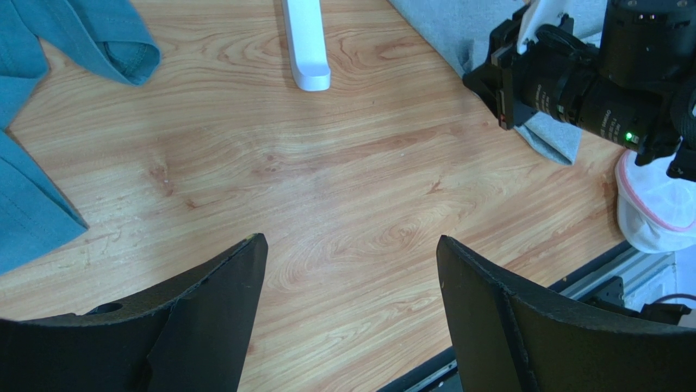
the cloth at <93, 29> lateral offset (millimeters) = 179 to the left
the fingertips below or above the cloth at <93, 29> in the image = below
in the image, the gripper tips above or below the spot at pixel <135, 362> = above
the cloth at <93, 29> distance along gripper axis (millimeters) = 160
